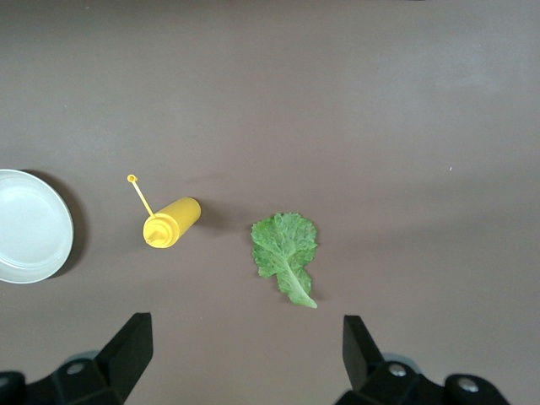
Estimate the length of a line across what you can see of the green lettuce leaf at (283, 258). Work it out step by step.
Actual span ≈ 13.9 cm
Opposite edges: (283, 213), (283, 293)
Apparent span = 293 - 213 = 80 px
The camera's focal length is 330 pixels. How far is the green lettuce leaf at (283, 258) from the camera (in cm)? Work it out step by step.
Depth = focal length × actual span / apparent span = 330 × 13.9 / 80 = 57.3 cm
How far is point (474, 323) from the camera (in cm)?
59.6
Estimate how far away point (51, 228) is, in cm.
56.2
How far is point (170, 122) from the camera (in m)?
0.537
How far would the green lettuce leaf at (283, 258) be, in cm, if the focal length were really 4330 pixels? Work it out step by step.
Depth = focal length × actual span / apparent span = 4330 × 13.9 / 80 = 752.3 cm
